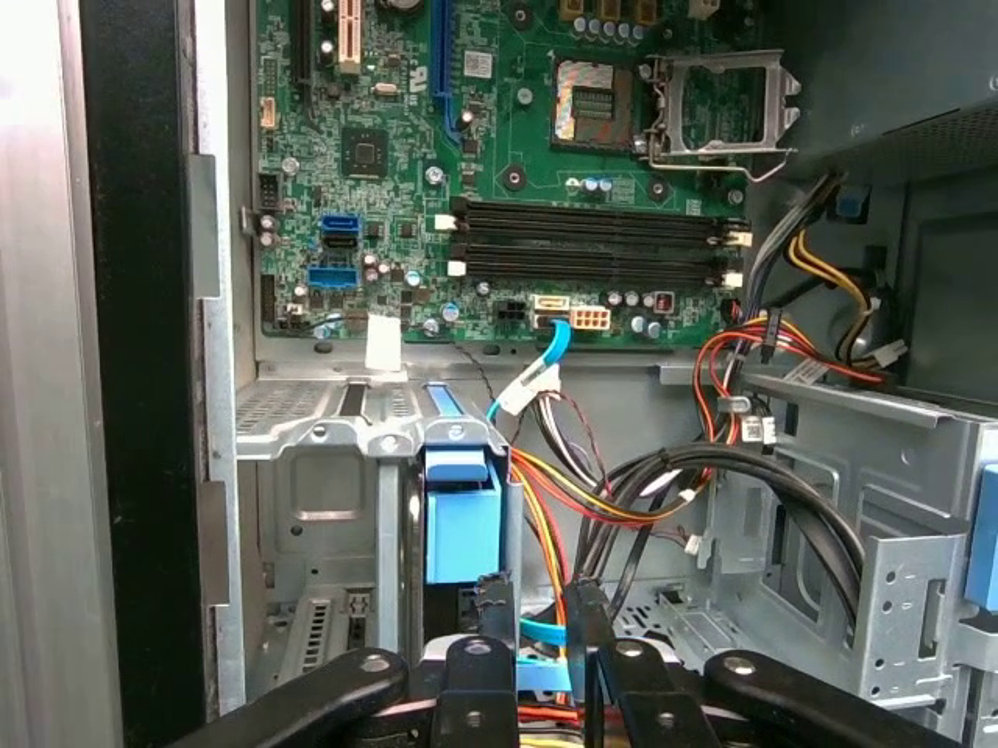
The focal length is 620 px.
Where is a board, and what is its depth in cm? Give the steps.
Position in the image: (362, 147)
Edge pixels: (259, 174), (705, 174)
Size in pixels = 705 − 259 = 446 px
Real size ≈ 22.1 cm
Depth = focal length × real size ÷ size in pixels = 620 × 22.1 ÷ 446 = 30.7 cm
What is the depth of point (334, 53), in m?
0.281
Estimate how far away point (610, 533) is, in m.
0.295
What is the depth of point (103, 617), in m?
0.314
